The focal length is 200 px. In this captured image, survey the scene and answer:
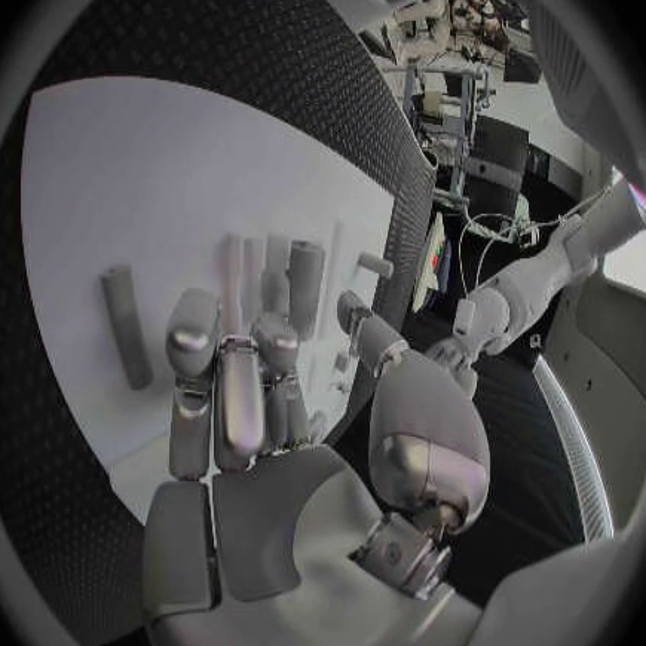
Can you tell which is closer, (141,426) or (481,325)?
(141,426)

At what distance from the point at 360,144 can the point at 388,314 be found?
34.7cm

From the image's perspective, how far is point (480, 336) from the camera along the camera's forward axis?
0.31m

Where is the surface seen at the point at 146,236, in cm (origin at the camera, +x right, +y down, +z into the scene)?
(-8.4, -3.4, 6.9)

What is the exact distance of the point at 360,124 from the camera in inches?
6.83

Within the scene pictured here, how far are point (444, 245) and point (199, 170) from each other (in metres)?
1.95

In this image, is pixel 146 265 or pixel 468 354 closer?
pixel 146 265

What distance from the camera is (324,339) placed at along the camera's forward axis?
24.5 centimetres

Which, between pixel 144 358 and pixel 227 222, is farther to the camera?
pixel 227 222

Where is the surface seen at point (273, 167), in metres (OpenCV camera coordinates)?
(-0.031, -0.083, 0.115)

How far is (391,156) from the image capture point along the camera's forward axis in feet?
0.83

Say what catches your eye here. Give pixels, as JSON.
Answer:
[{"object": "short grey bar", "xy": [126, 325]}]

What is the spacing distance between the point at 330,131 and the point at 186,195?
13.1cm

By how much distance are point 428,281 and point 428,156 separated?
1.20 m

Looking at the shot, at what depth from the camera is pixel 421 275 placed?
4.511ft

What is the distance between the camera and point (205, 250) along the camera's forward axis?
0.321 ft

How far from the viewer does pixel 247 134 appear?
9.3 cm

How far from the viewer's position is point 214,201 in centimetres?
9.3
